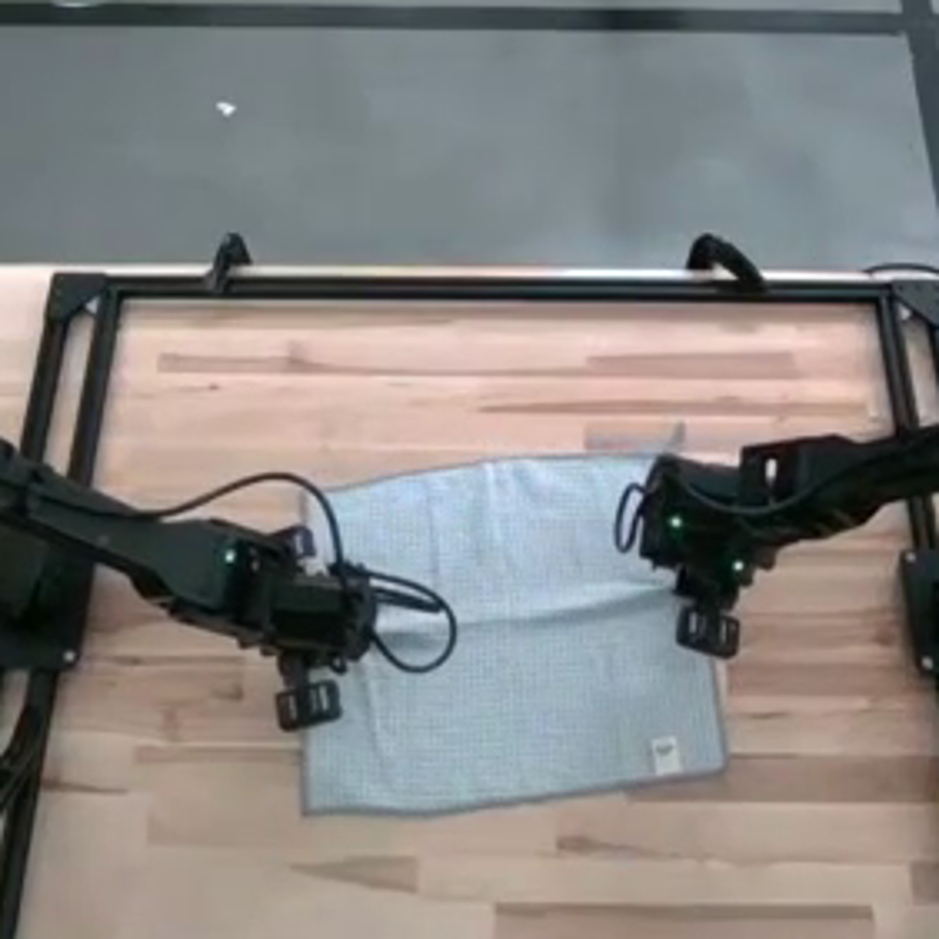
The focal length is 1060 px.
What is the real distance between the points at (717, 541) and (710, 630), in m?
0.081
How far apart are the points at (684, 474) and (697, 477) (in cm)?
1.2
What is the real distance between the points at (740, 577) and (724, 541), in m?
0.056
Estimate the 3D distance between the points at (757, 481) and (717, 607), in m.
0.144
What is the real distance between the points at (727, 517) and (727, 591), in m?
0.132
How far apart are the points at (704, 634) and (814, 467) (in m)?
0.197
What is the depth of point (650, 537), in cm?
95.3
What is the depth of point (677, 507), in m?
0.871
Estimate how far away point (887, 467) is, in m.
0.776
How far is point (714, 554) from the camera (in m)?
0.946
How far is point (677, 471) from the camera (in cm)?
86.1
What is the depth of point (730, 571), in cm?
94.7
